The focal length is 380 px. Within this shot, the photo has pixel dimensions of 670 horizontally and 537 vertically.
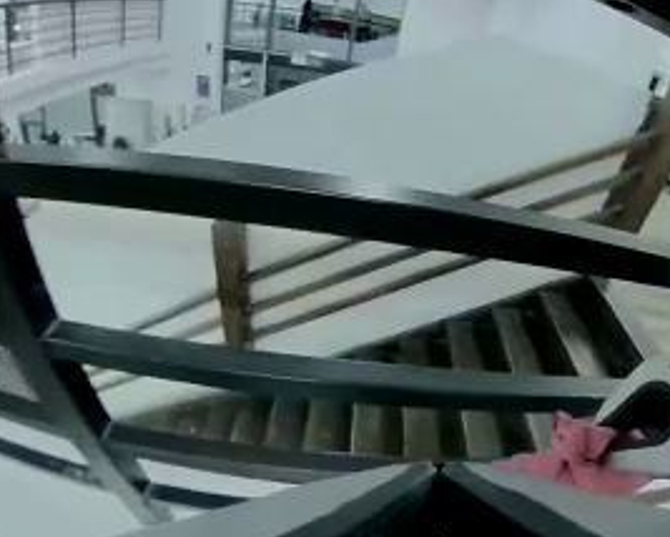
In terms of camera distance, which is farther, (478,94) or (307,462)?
(478,94)

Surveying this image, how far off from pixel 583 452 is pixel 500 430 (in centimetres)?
147.3

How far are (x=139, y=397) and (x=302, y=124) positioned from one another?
256.7 centimetres

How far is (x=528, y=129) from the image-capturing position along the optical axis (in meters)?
1.59

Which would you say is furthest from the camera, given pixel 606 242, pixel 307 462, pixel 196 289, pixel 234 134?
pixel 196 289

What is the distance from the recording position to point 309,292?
225.1 centimetres

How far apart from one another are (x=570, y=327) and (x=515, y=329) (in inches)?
11.82

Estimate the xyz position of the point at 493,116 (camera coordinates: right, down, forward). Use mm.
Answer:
(705, -723, 1599)

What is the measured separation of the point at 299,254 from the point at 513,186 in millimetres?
1186

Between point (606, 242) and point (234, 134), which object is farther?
point (234, 134)

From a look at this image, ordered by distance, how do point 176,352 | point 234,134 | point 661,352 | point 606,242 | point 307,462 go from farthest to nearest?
point 234,134 → point 661,352 → point 307,462 → point 176,352 → point 606,242

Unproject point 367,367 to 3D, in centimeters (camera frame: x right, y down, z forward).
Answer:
(3.0, 9.8, 37.0)

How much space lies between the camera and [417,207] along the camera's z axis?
250 mm

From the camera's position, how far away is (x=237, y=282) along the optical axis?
218.4 cm

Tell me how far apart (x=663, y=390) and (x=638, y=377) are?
0.03 m

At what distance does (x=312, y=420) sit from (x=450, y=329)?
3.025ft

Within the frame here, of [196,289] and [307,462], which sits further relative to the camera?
[196,289]

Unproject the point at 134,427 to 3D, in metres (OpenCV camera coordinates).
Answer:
(-0.283, 0.211, 0.497)

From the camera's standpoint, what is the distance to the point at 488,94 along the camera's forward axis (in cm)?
155.5

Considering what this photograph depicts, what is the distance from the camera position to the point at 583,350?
1546mm

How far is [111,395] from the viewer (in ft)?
10.12

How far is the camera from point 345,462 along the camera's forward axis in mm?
489

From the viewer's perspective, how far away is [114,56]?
6146mm
